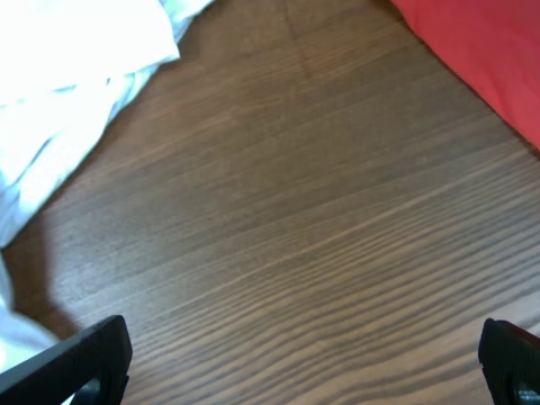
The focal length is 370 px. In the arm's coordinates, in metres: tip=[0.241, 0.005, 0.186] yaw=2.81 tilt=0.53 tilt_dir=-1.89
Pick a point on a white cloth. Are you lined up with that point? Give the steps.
White cloth: pixel (62, 57)
Where the gripper would land: (316, 270)
Error right in the picture ≈ -0.221 m
Error up in the picture ≈ 0.182 m
Picture right, in the arm's axes = (cos(yaw), sin(yaw)) = (cos(2.81), sin(2.81)) = (-0.946, 0.326)
Picture up, in the arm's axes = (-sin(yaw), cos(yaw)) = (-0.326, -0.946)
Move = error right × picture right + error up × picture up = -0.221 × (-0.946, 0.326) + 0.182 × (-0.326, -0.946) = (0.150, -0.244) m
Target = tip + move = (0.241, 0.005) + (0.150, -0.244) = (0.391, -0.239) m
Length of the move = √(0.150² + (-0.244)²) = 0.286 m
Lined up (within 0.02 m)? 0.286 ≥ 0.02, so no
